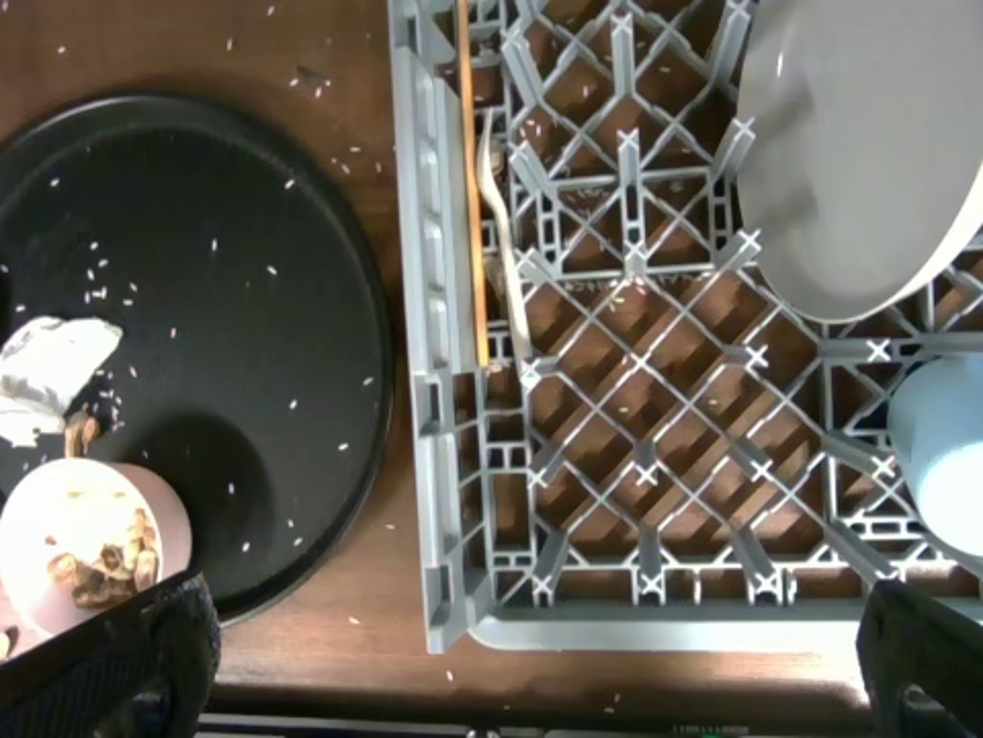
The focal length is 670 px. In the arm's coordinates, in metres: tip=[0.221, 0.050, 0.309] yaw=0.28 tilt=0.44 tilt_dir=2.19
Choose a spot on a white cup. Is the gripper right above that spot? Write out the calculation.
White cup: at (977, 437)
Where the gripper would land: (609, 416)
Offset right in the picture ≈ 0.162 m
Offset up in the picture ≈ 0.003 m
Picture right, in the arm's axes = (cos(yaw), sin(yaw)) = (cos(0.28), sin(0.28)) = (0.961, 0.276)
Picture up, in the arm's axes = (-sin(yaw), cos(yaw)) = (-0.276, 0.961)
Move = offset right × picture right + offset up × picture up = 0.162 × (0.961, 0.276) + 0.003 × (-0.276, 0.961) = (0.155, 0.048) m
New position = tip + move = (0.221, 0.050) + (0.155, 0.048) = (0.376, 0.098) m
Distance to move = √(0.155² + 0.048²) = 0.162 m
Lined up (within 0.02 m)? 0.162 ≥ 0.02, so no
